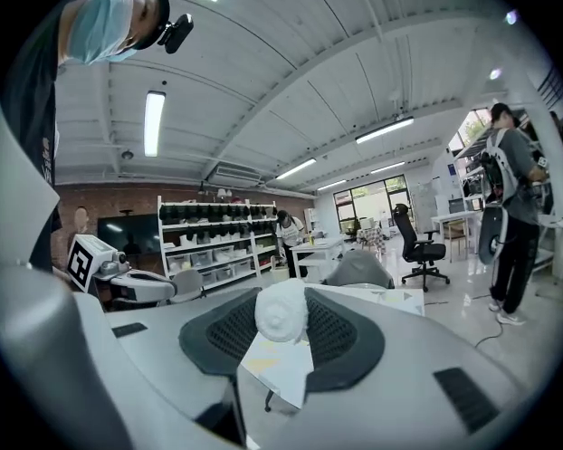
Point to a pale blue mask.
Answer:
[98,26]

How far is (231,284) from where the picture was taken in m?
2.988

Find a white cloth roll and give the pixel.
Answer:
[281, 312]

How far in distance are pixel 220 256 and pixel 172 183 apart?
214.6 centimetres

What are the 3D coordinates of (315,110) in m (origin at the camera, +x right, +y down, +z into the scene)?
(0.581, -1.958, 1.887)

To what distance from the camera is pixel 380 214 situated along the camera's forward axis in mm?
4435

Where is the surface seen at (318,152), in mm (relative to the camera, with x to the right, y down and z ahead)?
(935, -1848, 3163)

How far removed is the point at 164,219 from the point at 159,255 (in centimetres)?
78.7

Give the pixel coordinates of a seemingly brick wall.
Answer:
(109, 198)

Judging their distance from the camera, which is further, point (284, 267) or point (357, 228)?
point (357, 228)

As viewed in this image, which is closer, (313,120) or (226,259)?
(313,120)

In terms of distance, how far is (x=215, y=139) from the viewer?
2213 mm

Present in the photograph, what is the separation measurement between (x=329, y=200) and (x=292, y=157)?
2465mm

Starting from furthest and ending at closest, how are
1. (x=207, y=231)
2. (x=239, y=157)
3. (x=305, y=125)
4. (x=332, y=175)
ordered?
(x=332, y=175) > (x=239, y=157) > (x=207, y=231) > (x=305, y=125)

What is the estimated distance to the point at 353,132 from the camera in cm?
251.3

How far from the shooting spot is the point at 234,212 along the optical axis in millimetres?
3248

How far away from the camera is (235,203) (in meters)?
3.329

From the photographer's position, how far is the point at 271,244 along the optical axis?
4.184 m

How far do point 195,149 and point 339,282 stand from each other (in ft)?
10.816

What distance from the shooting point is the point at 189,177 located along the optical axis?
312.0cm
